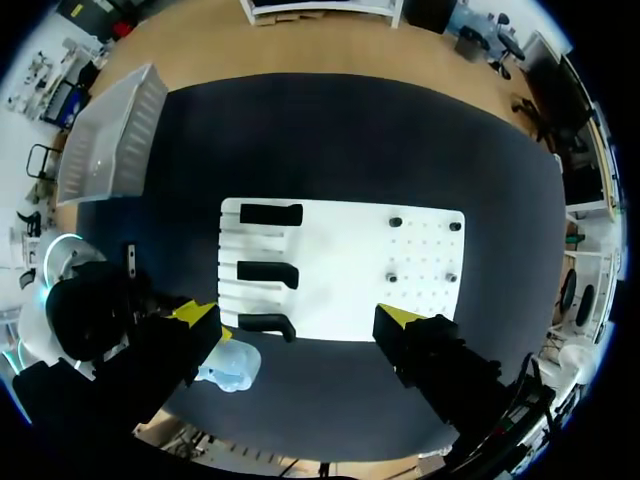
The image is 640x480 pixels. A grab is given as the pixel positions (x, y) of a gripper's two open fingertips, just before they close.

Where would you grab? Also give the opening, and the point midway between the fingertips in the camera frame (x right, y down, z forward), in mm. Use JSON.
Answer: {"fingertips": [[285, 344], [290, 301]], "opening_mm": 55, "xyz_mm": [-20, 101, 221]}

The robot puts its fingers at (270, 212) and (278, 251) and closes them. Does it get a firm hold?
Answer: No

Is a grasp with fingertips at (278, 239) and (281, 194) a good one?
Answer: Yes

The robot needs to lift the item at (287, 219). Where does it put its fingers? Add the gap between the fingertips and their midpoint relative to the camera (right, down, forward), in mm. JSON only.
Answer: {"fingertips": [[273, 235], [276, 196]], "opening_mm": 42, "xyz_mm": [-34, -19, 224]}

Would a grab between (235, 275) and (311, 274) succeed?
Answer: Yes

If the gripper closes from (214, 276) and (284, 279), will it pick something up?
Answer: No

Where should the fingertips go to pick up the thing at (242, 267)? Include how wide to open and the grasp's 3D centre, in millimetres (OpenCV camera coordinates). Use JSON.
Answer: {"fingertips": [[271, 251], [271, 289]], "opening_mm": 42, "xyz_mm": [-38, 40, 225]}

